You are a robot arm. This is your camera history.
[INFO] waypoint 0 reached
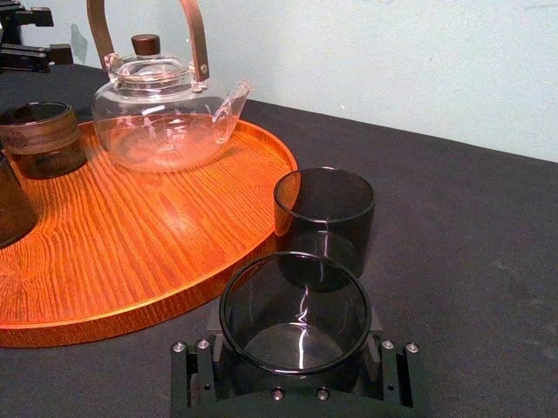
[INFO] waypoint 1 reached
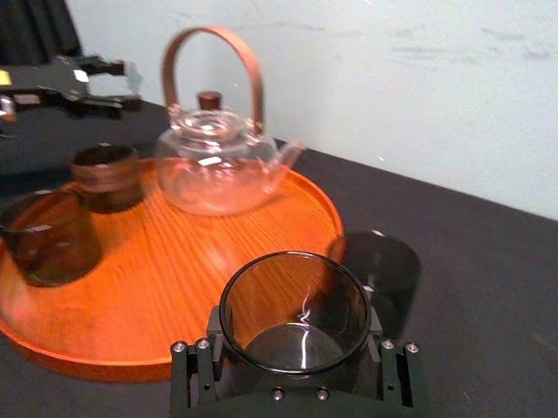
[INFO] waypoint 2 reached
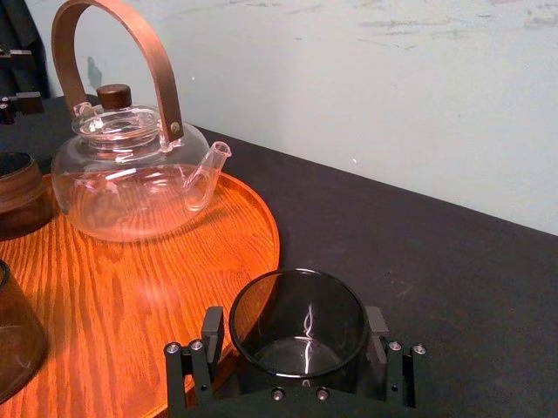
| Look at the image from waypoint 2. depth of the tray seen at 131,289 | 26 centimetres |
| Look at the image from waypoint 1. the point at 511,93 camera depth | 38 centimetres |
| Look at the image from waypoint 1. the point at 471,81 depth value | 40 centimetres |
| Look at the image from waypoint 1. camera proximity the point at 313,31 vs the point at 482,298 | the point at 482,298 |
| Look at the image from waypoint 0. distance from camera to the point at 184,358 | 15 centimetres |
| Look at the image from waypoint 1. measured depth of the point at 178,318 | 26 centimetres |
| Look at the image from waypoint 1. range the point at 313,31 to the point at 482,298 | 41 centimetres |
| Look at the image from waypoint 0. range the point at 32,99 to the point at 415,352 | 69 centimetres |
